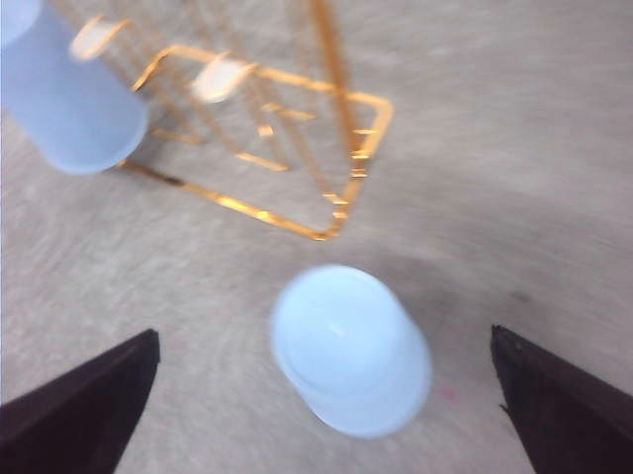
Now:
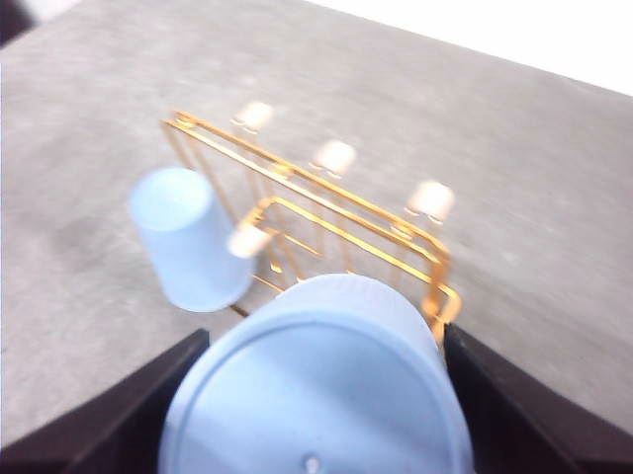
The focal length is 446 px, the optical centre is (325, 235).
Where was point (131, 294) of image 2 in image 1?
[27, 182]
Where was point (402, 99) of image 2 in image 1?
out of view
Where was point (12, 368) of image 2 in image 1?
out of view
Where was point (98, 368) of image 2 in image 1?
[6, 262]
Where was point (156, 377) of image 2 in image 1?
on the gripper
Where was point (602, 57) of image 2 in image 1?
out of view
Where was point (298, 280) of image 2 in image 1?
[209, 128]
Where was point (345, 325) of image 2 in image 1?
moved
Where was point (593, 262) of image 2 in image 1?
[530, 36]
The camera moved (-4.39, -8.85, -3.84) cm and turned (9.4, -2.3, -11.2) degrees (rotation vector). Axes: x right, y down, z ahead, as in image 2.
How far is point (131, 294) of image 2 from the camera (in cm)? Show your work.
Match in image 1: (27, 182)
Lens distortion: small
With the camera's turn undone = (27, 182) rotated by (-9.4, 2.3, 11.2) degrees = (65, 203)
Disparity in y = 203 - 294 = -91 px
Pixels from centre = 203 - 235 = -32 px
Depth = (focal length * move down - pixels from centre * move ahead) / disparity = (446 * (-8.85) - (-32) * (-3.84)) / (-91) = (-3947.1 - 122.88) / (-91) = -4069.98 / (-91) = 44.7 cm
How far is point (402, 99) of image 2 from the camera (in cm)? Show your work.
Match in image 1: out of view, so can't triangulate
Depth ≈ 56.5 cm
